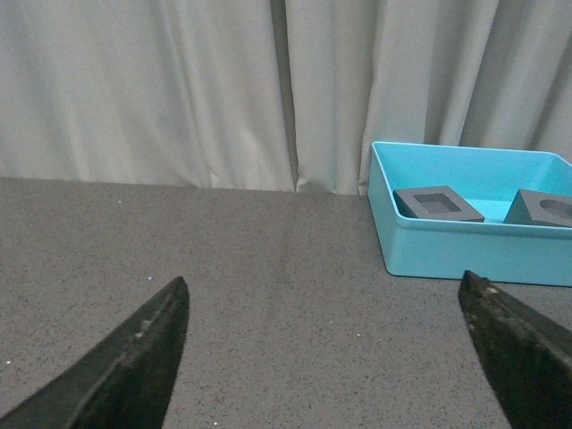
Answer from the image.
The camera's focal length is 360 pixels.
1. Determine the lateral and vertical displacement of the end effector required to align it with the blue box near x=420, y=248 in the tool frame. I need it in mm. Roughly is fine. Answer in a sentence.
The sideways and vertical offset from the gripper's axis to the blue box near x=420, y=248 is 163 mm right and 192 mm down.
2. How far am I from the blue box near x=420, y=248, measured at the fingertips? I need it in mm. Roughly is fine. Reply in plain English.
Straight-line range from the fingertips to the blue box near x=420, y=248: 389 mm.
